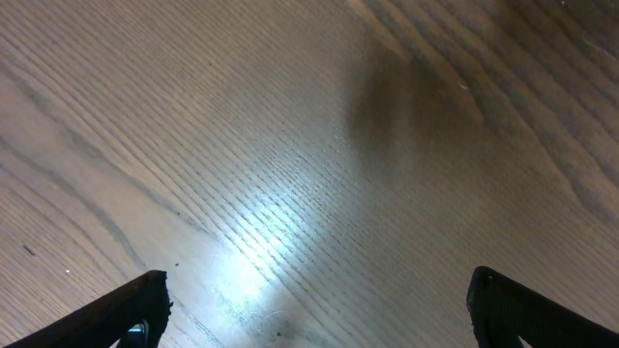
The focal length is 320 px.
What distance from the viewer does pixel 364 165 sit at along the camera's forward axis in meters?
0.21

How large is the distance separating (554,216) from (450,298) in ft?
0.28

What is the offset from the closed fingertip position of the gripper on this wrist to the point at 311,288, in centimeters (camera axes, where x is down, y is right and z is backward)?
(5.0, 0.1, -13.4)

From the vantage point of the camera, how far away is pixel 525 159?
7.60 inches

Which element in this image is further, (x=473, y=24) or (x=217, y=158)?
(x=217, y=158)

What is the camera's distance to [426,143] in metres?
0.20

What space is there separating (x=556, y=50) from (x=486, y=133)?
59mm

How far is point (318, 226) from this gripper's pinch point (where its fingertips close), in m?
0.13

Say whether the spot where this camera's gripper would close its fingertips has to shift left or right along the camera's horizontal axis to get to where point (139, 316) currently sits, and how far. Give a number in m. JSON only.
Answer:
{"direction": "left", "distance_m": 0.044}

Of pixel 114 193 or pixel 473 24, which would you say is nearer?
pixel 473 24

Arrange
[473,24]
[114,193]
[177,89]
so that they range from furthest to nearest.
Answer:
[114,193] → [177,89] → [473,24]

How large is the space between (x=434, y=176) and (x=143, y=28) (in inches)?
8.89

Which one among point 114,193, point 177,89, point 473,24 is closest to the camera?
point 473,24

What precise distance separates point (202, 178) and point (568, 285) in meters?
0.26

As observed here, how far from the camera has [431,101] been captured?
0.646 ft

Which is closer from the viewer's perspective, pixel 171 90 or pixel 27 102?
pixel 171 90

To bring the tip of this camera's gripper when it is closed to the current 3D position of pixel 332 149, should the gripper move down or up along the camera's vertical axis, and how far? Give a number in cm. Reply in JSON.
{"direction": "up", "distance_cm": 5.1}

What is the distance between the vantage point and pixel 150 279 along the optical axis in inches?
3.40

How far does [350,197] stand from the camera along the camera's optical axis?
21.5cm

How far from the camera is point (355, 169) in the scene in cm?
21.2

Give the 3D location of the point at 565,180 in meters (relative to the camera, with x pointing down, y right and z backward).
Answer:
(0.003, 0.156, -0.191)

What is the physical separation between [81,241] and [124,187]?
2.59 inches

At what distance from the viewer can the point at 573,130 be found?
0.19 metres

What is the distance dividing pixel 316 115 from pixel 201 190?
4.00 inches

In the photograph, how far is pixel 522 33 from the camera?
18.2cm

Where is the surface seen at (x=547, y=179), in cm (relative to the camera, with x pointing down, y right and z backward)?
(0.3, 14.6, -19.3)

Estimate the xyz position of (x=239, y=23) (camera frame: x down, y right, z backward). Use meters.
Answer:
(-0.101, -0.048, -0.209)
